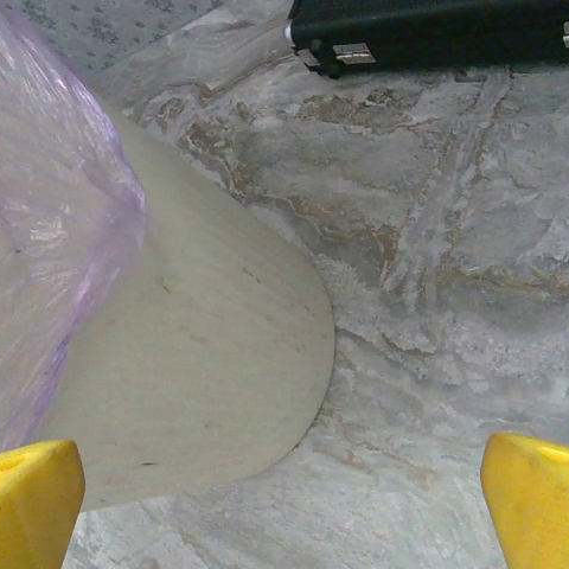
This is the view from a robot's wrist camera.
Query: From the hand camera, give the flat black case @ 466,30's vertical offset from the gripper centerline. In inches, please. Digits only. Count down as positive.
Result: -3.8
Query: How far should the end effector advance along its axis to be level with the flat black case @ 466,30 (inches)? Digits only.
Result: 11.5
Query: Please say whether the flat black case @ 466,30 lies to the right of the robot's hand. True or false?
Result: true
